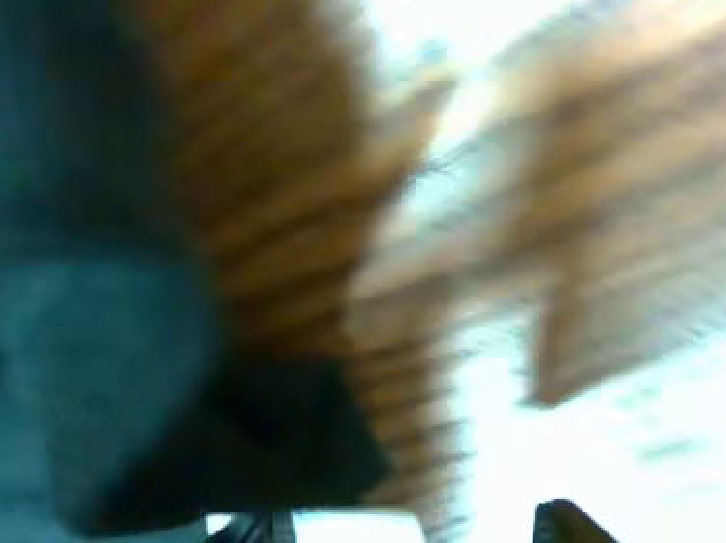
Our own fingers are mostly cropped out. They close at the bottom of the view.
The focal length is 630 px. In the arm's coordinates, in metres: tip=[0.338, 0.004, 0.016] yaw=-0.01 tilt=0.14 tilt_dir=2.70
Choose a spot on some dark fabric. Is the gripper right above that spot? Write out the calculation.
Dark fabric: pixel (41, 413)
Where the gripper would land: (427, 438)
Offset right in the image: about -0.079 m
Offset up in the image: about -0.001 m
Image right, in the arm's axes = (cos(yaw), sin(yaw)) = (cos(-0.01), sin(-0.01)) = (1.000, -0.010)
Image up, in the arm's axes = (-sin(yaw), cos(yaw)) = (0.010, 1.000)
Move = offset right * image right + offset up * image up = -0.079 * (1.000, -0.010) + (-0.001) * (0.010, 1.000) = (-0.079, 0.000) m
New position = tip + move = (0.338, 0.004) + (-0.079, 0.000) = (0.259, 0.004) m
Length of the move = sqrt((-0.079)^2 + 0.000^2) = 0.079 m
Lined up (within 0.02 m)? 0.079 >= 0.02, so no
